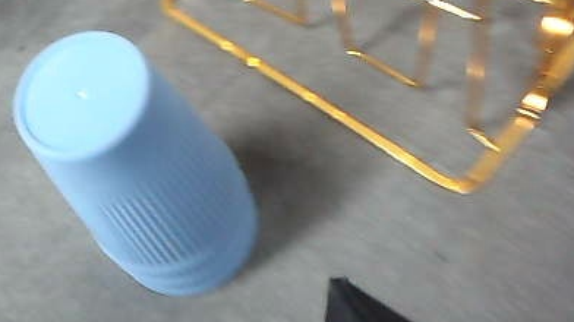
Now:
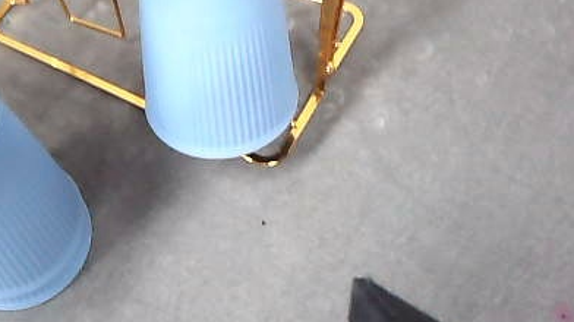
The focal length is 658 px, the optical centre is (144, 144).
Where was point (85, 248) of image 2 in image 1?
[244, 247]
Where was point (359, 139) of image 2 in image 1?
[571, 176]
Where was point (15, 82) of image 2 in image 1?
[184, 62]
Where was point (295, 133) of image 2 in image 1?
[491, 159]
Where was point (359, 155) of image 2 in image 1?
[570, 195]
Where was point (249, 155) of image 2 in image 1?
[433, 177]
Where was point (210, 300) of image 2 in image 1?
out of view
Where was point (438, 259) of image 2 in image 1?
out of view
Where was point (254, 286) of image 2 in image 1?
out of view
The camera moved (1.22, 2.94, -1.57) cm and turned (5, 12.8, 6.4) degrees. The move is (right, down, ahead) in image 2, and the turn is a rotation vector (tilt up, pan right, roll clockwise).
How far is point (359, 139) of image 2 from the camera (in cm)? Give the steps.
Match in image 1: (571, 176)
Lens distortion: small
Without the rotation = (571, 176) rotated by (-5, -12.8, -6.4) degrees = (391, 192)
Disparity in y = 192 - 139 = 53 px
Pixels from centre = 192 - 144 = 48 px
Depth = (focal length * move down - pixels from centre * move ahead) / disparity = (658 * 2.94 - 48 * (-1.57)) / 53 = (1934.52 - (-75.36)) / 53 = 2009.88 / 53 = 37.9 cm
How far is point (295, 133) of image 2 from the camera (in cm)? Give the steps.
Match in image 1: (491, 159)
Lens distortion: small
Without the rotation = (491, 159) rotated by (-5, -12.8, -6.4) degrees = (324, 185)
Disparity in y = 185 - 133 = 52 px
Pixels from centre = 185 - 144 = 41 px
Depth = (focal length * move down - pixels from centre * move ahead) / disparity = (658 * 2.94 - 41 * (-1.57)) / 52 = (1934.52 - (-64.37)) / 52 = 1998.89 / 52 = 38.4 cm
